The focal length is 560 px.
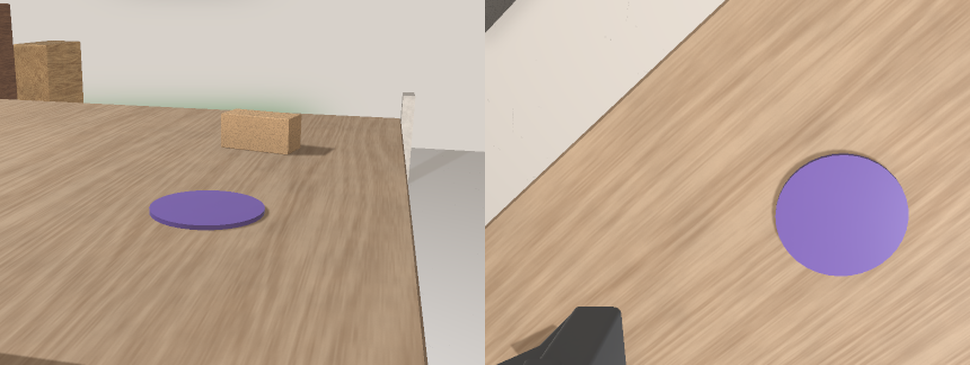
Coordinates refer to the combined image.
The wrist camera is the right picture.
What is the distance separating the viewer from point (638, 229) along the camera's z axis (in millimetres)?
440

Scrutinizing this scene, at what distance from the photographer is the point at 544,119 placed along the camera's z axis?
4.479ft

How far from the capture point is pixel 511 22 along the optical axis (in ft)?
4.220

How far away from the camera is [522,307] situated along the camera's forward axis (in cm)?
47.8

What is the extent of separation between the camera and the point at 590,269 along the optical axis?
458 mm

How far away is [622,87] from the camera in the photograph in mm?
1312

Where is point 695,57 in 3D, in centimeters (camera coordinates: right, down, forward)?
(-2.2, -8.6, 38.5)

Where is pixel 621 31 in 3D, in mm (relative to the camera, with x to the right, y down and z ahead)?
(-236, -339, 1263)

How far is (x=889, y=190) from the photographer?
39.9cm

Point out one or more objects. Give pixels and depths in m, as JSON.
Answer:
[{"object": "coaster", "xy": [841, 215], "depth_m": 0.411}]

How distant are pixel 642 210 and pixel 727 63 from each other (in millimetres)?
130

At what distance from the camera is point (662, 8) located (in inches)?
48.51
